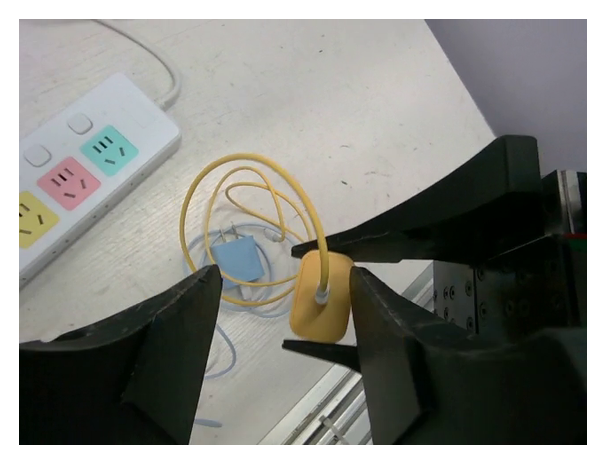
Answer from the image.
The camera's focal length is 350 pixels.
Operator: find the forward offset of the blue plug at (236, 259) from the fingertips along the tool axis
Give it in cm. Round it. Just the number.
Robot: 11
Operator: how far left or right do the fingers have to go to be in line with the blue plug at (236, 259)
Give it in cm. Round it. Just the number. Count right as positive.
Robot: -5
